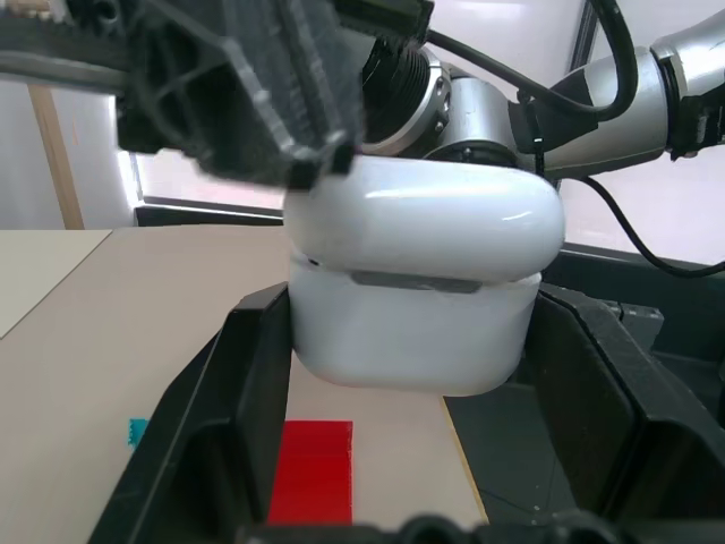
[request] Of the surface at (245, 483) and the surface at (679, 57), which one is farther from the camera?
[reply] the surface at (679, 57)
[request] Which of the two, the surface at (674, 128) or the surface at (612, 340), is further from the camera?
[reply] the surface at (674, 128)
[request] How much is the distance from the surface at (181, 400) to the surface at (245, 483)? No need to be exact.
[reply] 16 millimetres
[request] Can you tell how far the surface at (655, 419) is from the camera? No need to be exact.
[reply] 58 millimetres
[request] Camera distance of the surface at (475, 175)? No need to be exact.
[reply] 76 millimetres
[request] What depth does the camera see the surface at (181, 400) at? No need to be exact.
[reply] 65 millimetres
